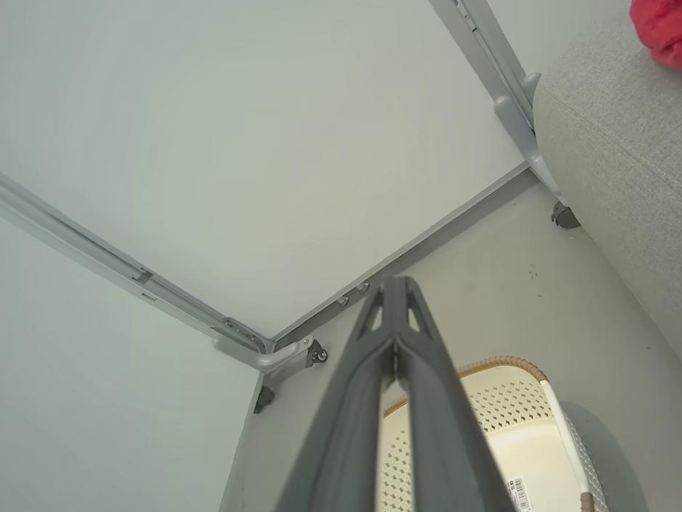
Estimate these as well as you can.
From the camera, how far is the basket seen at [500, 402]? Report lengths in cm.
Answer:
47.7 centimeters.
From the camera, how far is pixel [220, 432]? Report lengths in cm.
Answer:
90.4 centimeters.
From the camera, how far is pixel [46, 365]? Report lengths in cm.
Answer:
74.5 centimeters.
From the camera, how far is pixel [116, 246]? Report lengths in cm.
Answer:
101.2 centimeters.
